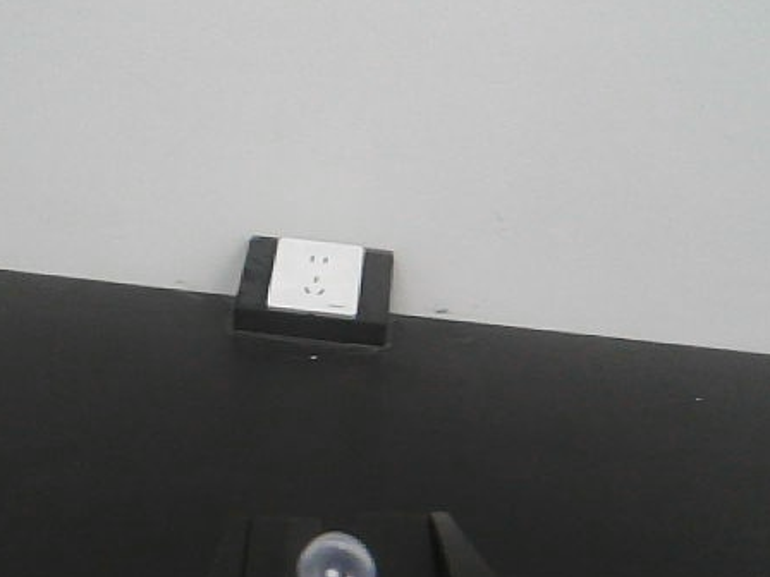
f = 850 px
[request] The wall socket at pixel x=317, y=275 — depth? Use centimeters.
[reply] 80.9 cm
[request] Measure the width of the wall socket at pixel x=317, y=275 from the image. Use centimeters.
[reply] 8.5 cm
